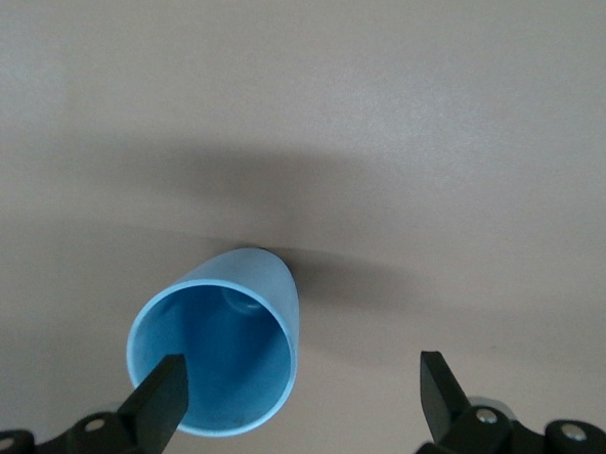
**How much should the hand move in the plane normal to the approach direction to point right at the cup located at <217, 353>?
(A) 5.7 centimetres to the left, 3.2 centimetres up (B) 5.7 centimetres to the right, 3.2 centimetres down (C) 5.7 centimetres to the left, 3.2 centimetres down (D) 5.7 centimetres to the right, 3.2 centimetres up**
C

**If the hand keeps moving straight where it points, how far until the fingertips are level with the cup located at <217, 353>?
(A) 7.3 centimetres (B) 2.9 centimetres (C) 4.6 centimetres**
A

